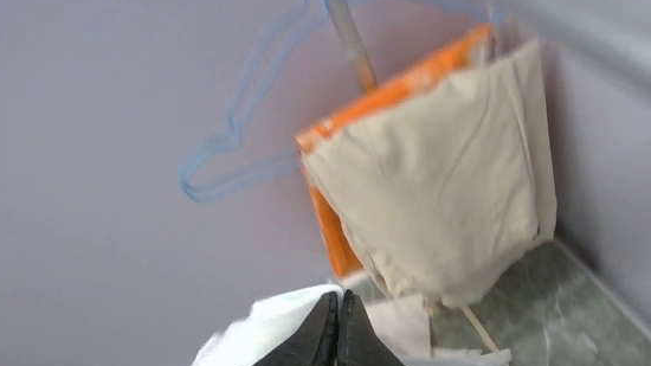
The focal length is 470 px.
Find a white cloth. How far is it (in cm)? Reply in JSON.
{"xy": [436, 184], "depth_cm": 49.7}
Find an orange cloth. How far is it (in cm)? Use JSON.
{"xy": [449, 59], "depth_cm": 51.0}
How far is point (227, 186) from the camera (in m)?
0.595
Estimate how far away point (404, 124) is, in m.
0.467
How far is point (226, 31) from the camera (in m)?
0.465
